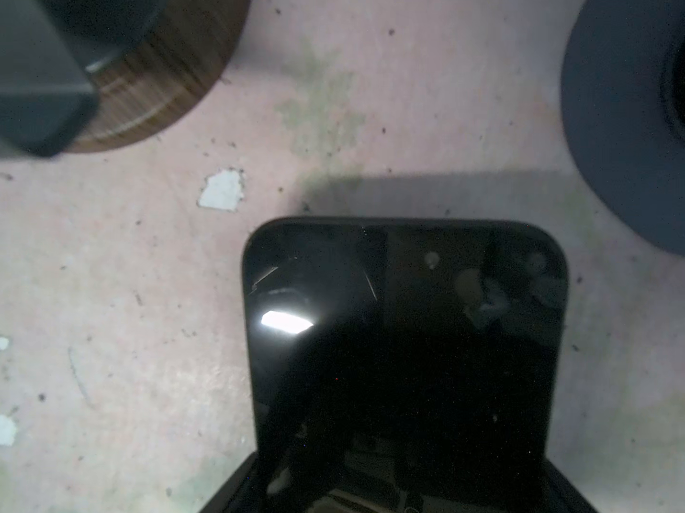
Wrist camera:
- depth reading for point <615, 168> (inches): 3.1
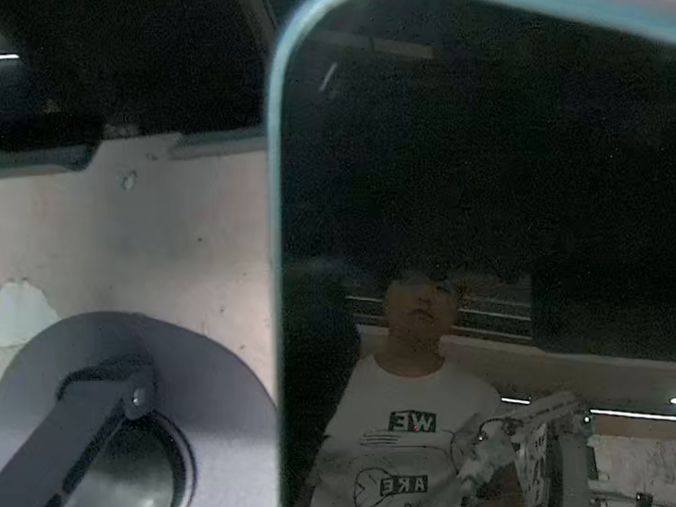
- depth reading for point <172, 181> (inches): 7.4
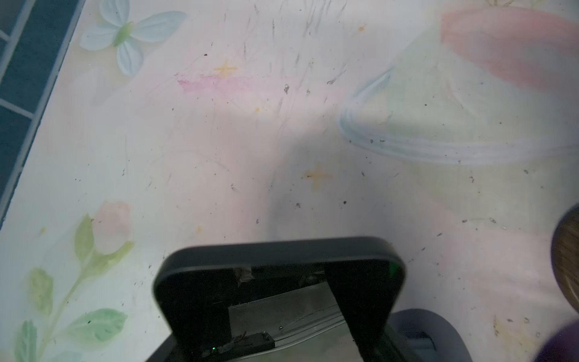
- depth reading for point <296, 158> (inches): 7.2
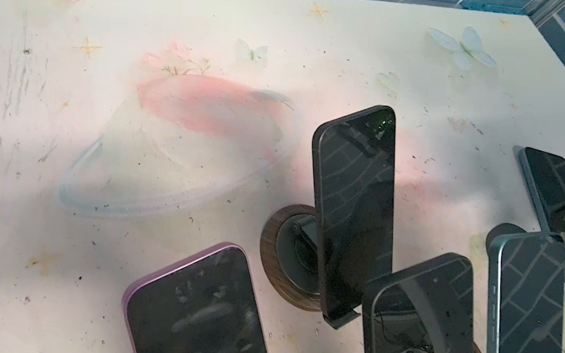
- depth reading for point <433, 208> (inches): 18.4
